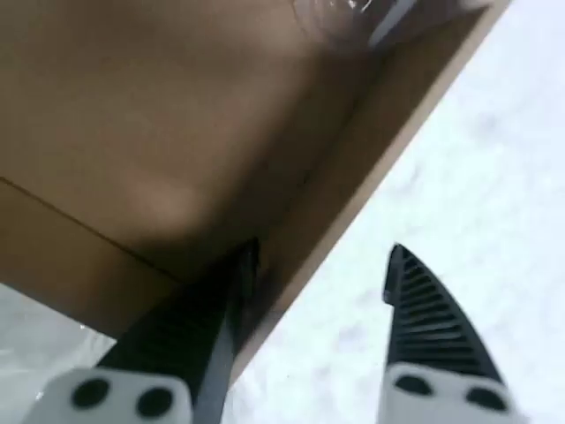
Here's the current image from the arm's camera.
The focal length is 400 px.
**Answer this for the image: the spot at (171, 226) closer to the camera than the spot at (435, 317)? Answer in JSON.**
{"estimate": false}

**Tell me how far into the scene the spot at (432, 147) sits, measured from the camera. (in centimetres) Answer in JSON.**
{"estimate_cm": 16}

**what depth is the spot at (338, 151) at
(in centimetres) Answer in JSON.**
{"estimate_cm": 14}

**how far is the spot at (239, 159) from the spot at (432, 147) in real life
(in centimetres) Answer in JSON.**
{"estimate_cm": 8}

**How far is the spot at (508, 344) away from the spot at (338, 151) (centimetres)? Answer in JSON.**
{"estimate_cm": 12}

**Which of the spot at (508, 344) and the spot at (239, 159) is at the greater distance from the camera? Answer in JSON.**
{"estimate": "spot at (508, 344)"}

